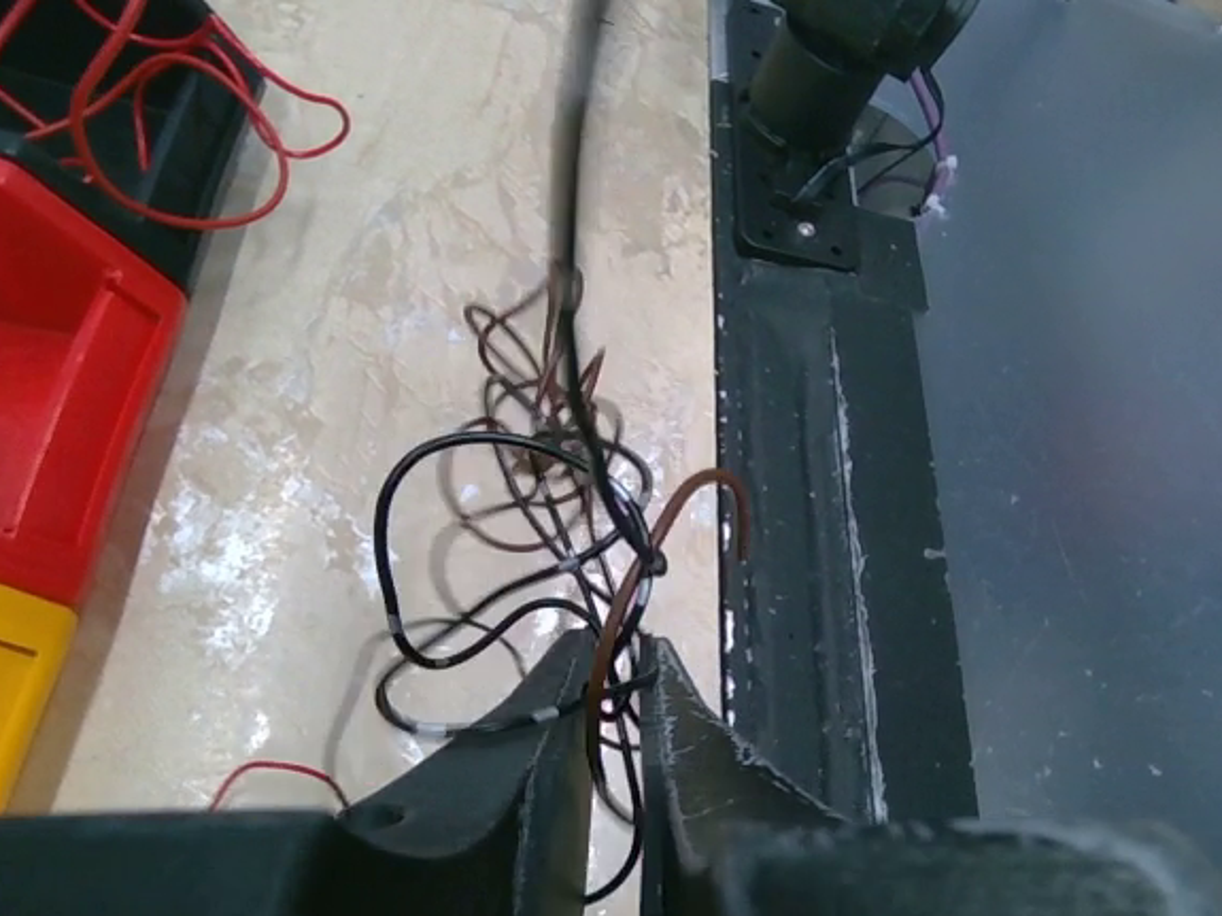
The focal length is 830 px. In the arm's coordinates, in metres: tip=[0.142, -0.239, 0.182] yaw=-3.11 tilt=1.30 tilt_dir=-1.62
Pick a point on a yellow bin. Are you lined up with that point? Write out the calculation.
Yellow bin: at (18, 632)
Going straight down, the gripper lands at: (504, 784)
Error right in the image ≈ -0.146 m
Error up in the image ≈ 0.031 m
Image right, in the arm's axes = (cos(yaw), sin(yaw)) = (cos(-3.11), sin(-3.11)) = (-1.000, -0.032)
Image up, in the arm's axes = (-sin(yaw), cos(yaw)) = (0.032, -1.000)
Move = error right × image right + error up × image up = -0.146 × (-1.000, -0.032) + 0.031 × (0.032, -1.000) = (0.147, -0.026) m
Target = tip + move = (0.142, -0.239) + (0.147, -0.026) = (0.289, -0.265) m
Length of the move = √(0.147² + (-0.026)²) = 0.149 m
Lined up (within 0.02 m)? 0.149 ≥ 0.02, so no
